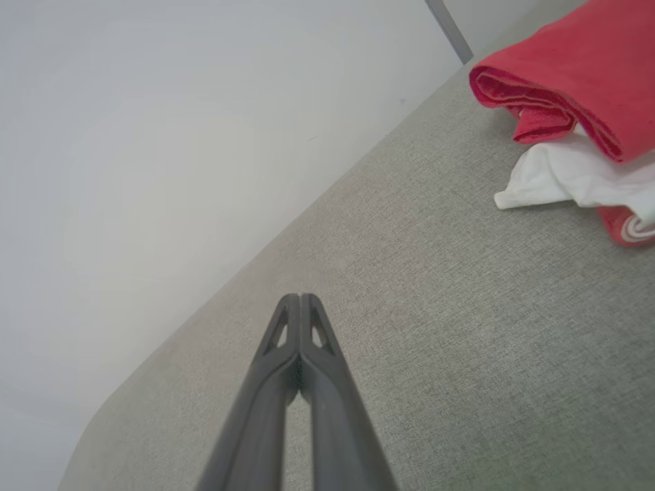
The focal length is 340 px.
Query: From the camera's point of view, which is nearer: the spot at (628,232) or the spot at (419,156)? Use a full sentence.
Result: In the depth comparison of the spot at (628,232) and the spot at (419,156), the closer one is the spot at (628,232).
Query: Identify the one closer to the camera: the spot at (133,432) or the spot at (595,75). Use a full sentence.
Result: In the depth comparison of the spot at (133,432) and the spot at (595,75), the closer one is the spot at (595,75).
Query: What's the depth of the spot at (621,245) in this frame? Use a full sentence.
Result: The distance from the camera to the spot at (621,245) is 0.160 m.
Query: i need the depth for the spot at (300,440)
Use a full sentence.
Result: The range from the camera to the spot at (300,440) is 0.208 m.
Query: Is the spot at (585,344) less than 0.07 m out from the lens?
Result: No
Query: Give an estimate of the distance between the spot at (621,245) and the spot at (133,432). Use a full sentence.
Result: A string stretched from the spot at (621,245) to the spot at (133,432) would measure 0.489 m.
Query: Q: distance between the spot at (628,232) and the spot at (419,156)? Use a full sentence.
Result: A straight line from the spot at (628,232) to the spot at (419,156) would be 0.181 m long.
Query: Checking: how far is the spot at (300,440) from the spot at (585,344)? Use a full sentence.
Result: Measured in 3D, the distance from the spot at (300,440) to the spot at (585,344) is 0.160 m.
